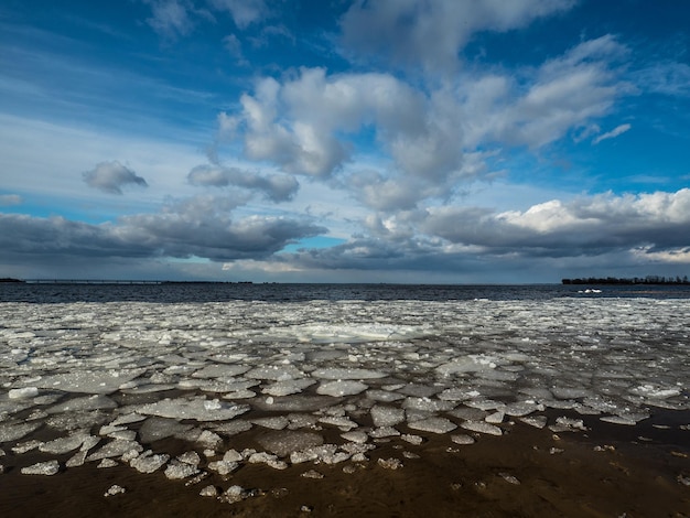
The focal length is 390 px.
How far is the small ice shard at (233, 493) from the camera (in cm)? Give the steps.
Endpoints: (219, 496), (248, 496)
Physical size ≈ 15.1 cm
Apparent size = 248 - 219 = 29 px
Distance from the camera = focal length * physical size / apparent size = 390 * 15.1 / 29 = 203.1 cm
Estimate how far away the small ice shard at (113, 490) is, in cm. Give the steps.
Endpoints: (103, 494), (125, 489)
Physical size ≈ 12.2 cm
Apparent size = sqrt((125 - 103)^2 + (494 - 489)^2) = 23 px
Distance from the camera = focal length * physical size / apparent size = 390 * 12.2 / 23 = 206.9 cm
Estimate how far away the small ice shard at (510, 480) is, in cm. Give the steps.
Endpoints: (499, 475), (520, 482)
Physical size ≈ 12.8 cm
Apparent size = sqrt((520 - 499)^2 + (482 - 475)^2) = 22 px
Distance from the camera = focal length * physical size / apparent size = 390 * 12.8 / 22 = 226.9 cm
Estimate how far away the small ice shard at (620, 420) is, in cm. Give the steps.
Endpoints: (599, 419), (637, 420)
Physical size ≈ 30.7 cm
Apparent size = sqrt((637 - 599)^2 + (420 - 419)^2) = 38 px
Distance from the camera = focal length * physical size / apparent size = 390 * 30.7 / 38 = 315.1 cm
